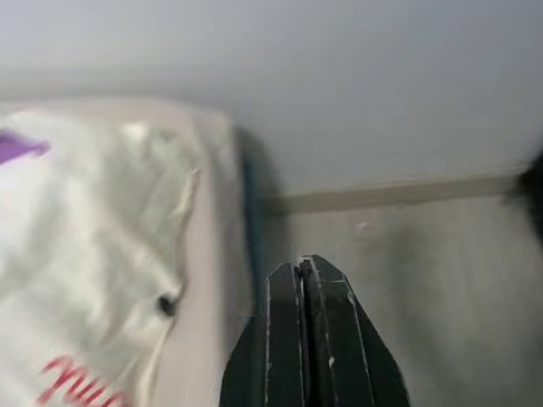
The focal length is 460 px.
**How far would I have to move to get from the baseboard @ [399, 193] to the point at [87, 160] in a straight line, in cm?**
about 62.8 cm

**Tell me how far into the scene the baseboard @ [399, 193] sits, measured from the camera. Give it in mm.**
about 892 mm

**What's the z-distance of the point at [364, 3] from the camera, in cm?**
about 51.8 cm

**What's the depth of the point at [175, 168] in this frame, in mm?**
about 481 mm

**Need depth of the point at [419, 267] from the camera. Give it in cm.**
about 86.4 cm

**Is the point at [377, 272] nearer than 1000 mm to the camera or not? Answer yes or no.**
yes

